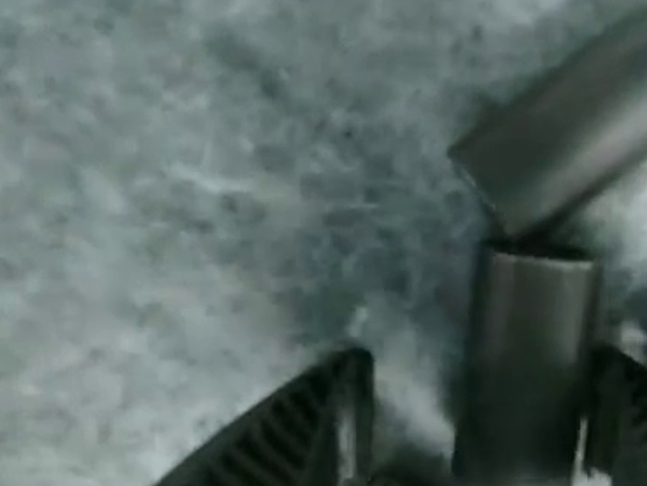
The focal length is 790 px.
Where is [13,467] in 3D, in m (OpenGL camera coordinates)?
(-0.047, -0.034, -0.130)

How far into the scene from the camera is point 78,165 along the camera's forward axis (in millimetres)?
122

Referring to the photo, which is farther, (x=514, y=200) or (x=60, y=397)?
(x=60, y=397)

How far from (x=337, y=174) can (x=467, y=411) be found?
0.039 metres

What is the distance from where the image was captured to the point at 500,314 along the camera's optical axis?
10.2 cm

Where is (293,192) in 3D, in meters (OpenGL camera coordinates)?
(-0.004, 0.007, -0.117)

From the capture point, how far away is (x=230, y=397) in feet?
0.403

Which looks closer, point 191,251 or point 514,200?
point 514,200

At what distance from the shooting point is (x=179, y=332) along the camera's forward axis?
0.123 metres

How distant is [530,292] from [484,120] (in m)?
0.025

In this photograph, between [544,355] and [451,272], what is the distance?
0.066 feet

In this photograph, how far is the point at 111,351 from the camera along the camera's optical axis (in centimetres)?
12.5

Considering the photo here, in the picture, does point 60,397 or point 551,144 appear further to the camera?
point 60,397

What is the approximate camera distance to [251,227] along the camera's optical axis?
0.119 meters

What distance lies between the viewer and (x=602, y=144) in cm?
9.7

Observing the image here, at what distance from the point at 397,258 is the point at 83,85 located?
0.171 feet

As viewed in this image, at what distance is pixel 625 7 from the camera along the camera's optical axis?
10.7cm

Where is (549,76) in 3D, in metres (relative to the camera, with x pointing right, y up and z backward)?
(0.030, 0.022, -0.103)

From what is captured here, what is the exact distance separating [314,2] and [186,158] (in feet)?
0.096

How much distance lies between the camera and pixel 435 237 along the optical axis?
0.115 m

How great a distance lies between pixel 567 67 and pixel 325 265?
0.045m
